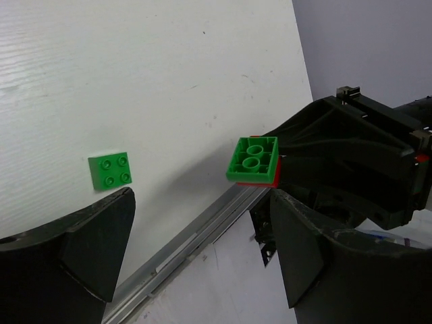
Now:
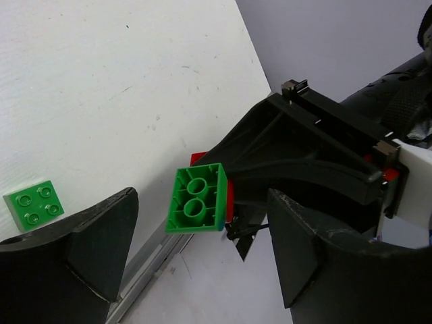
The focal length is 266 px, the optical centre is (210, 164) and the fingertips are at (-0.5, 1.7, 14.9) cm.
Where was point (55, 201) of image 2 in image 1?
[127, 170]
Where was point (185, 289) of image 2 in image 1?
[211, 278]
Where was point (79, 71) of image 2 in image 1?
[160, 65]
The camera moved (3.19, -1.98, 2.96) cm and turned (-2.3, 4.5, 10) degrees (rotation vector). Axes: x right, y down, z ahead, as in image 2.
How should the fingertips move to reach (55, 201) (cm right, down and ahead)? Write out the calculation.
In image 1: (127, 170)
Lens distortion: small
With the camera's turn undone = (127, 170) rotated by (2.3, -4.5, -10) degrees = (105, 176)
Shift in x = 105 - 55 = 50 px
Pixels from centre = 105 - 210 = -105 px
Depth = (focal length · move right - pixels from centre · move ahead) / shift = (266 · 3.19 - (-105) · 2.96) / 50 = (848.54 - (-310.8)) / 50 = 1159.34 / 50 = 23.2 cm
Right of the camera ≈ -13.8 cm
Down from the camera ≈ 3.3 cm
Offset = (right, down, depth) - fingertips = (-13.8, 3.3, 23.2) - (-0.5, 1.7, 14.9) = (-13.3, 1.6, 8.3) cm
Between the fingers? no
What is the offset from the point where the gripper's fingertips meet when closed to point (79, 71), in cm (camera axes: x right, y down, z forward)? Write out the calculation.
In image 1: (160, 65)
Lens distortion: small
With the camera's turn undone = (160, 65) rotated by (2.3, -4.5, -10) degrees = (119, 63)
Shift in x = 119 - 79 = 40 px
Pixels from centre = 119 - 210 = -91 px
Depth = (focal length · move right - pixels from centre · move ahead) / shift = (266 · 3.19 - (-91) · 2.96) / 40 = (848.54 - (-269.36)) / 40 = 1117.9 / 40 = 27.9 cm
Right of the camera ≈ -13.9 cm
Down from the camera ≈ -9.9 cm
Offset = (right, down, depth) - fingertips = (-13.9, -9.9, 27.9) - (-0.5, 1.7, 14.9) = (-13.4, -11.6, 13.0) cm
Between the fingers? no
